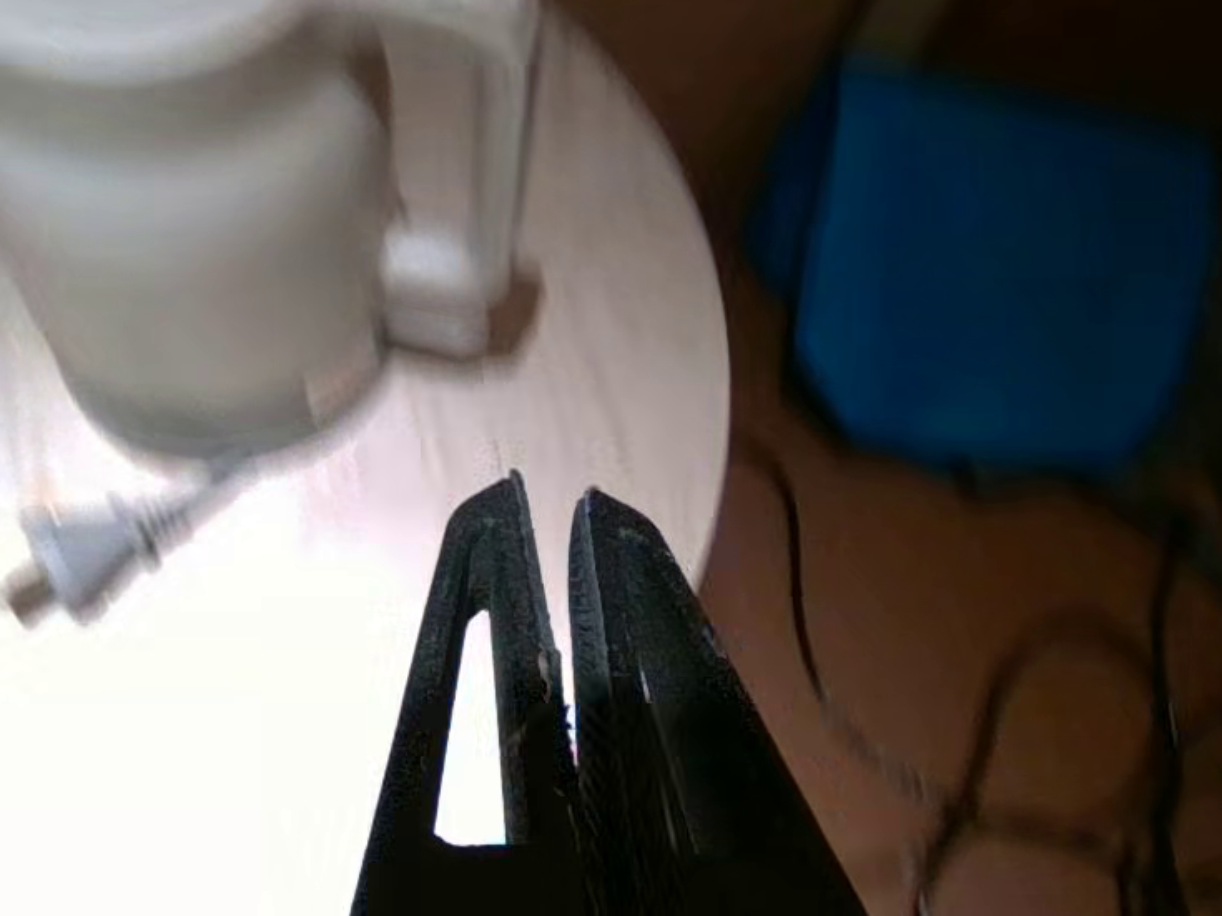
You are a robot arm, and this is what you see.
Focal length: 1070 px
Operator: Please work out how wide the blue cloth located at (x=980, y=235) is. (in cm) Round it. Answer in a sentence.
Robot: To fit around the blue cloth located at (x=980, y=235), the fingers should spread 30 cm.
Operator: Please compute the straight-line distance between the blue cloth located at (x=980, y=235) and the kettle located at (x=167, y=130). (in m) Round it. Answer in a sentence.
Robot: The vector from the blue cloth located at (x=980, y=235) to the kettle located at (x=167, y=130) has a length of 0.58 m.
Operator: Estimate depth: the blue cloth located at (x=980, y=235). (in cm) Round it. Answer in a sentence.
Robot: From where the picture was taken, the blue cloth located at (x=980, y=235) is about 69 cm away.
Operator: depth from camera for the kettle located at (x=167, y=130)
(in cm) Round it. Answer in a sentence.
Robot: The camera is separated from the kettle located at (x=167, y=130) by 28 cm.
